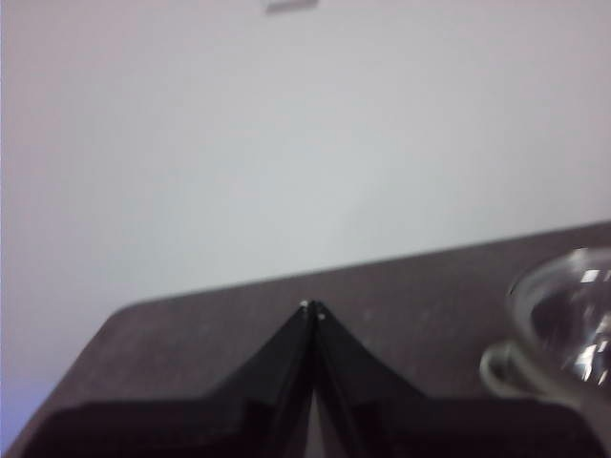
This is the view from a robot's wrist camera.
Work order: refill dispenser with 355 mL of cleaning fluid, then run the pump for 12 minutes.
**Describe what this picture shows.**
A blurry, dim view shows dark gripper fingers over a dark surface, with a pale wall behind and a shiny, rounded silvery object at the right edge.

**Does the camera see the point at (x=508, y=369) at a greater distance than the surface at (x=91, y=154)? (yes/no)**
No

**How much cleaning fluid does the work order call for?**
355 mL

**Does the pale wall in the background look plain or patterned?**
Plain, with no clear pattern

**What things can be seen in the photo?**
Dark gripper fingers, a dark surface, a pale wall, a shiny rounded object and a pale curved shape beside it.

